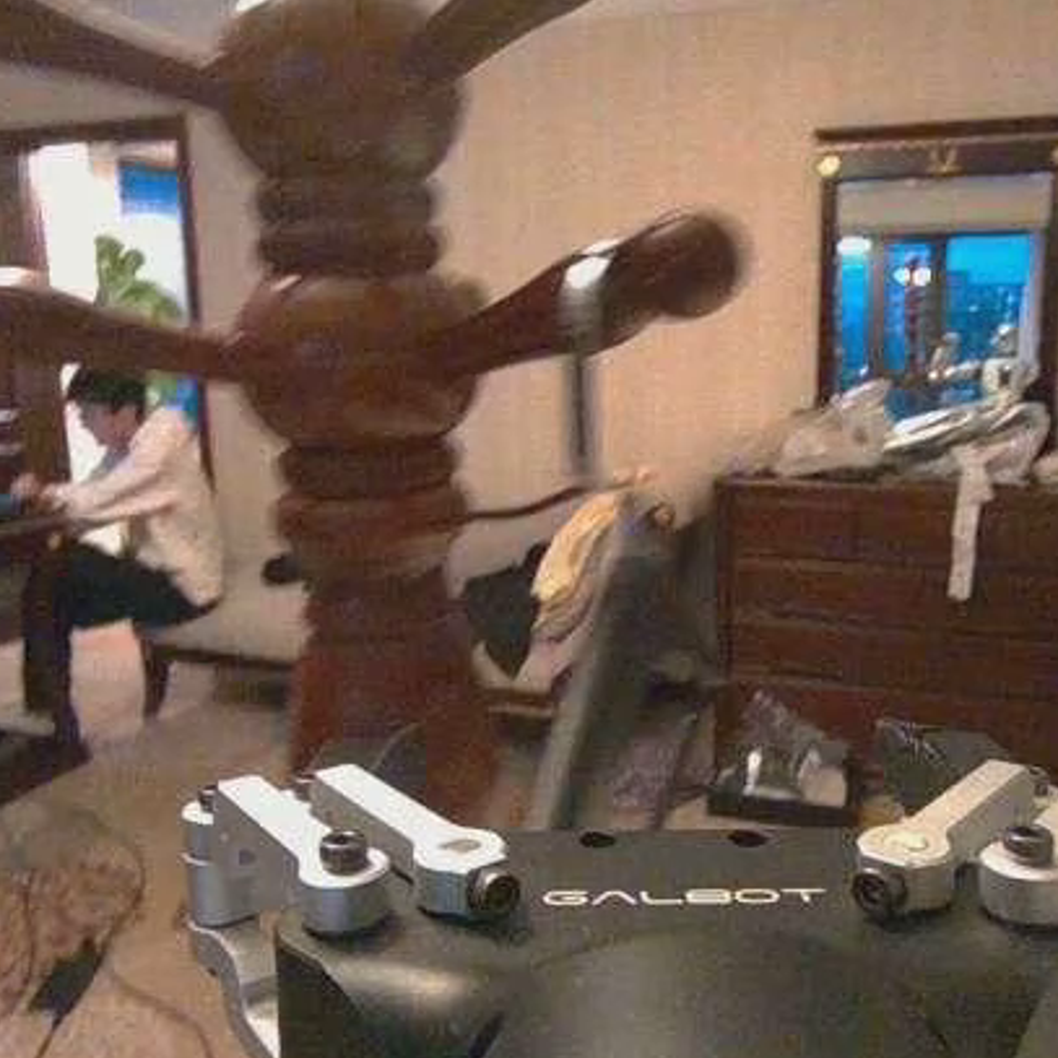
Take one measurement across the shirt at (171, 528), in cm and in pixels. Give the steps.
True size ≈ 57.7 cm
Endpoints: (115, 452), (220, 594)
Size in the image = √((220 - 115)² + (594 - 452)²) = 177 px
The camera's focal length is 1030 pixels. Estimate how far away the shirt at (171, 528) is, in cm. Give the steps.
Distance from the camera = focal length × true size / size in the image = 1030 × 57.7 / 177 = 335.8 cm
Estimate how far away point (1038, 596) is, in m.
2.765
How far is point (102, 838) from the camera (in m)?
2.719
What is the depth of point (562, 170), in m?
3.500
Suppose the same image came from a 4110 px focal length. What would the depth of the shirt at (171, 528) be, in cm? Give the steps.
Distance from the camera = focal length × true size / size in the image = 4110 × 57.7 / 177 = 1339.8 cm
